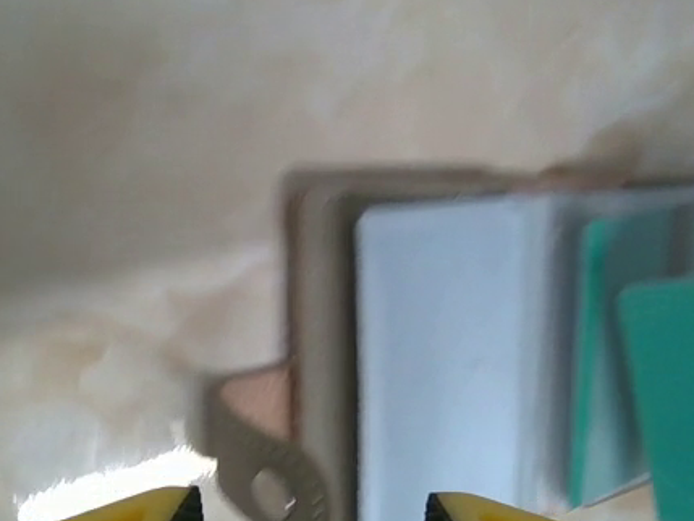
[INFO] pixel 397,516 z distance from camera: 16cm
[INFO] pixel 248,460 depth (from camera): 12cm
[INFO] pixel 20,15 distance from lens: 11cm
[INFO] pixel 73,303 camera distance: 12cm
